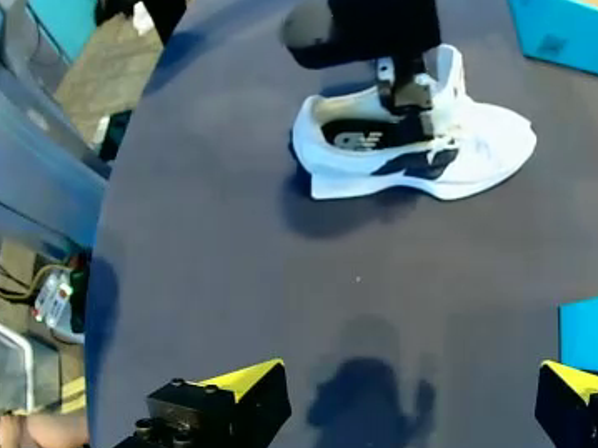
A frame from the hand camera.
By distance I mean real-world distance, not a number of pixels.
For the log: distance between pixel [525, 243] and pixel [152, 335]? Roughly is fine. Reply in plain English. I'd say 19 in.
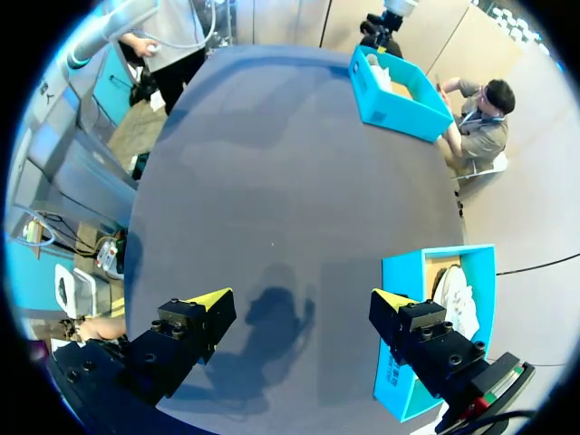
For the log: distance between pixel [246, 149] and pixel [303, 326]? Roughly is fine. Reply in plain English. I'd say 17 in.
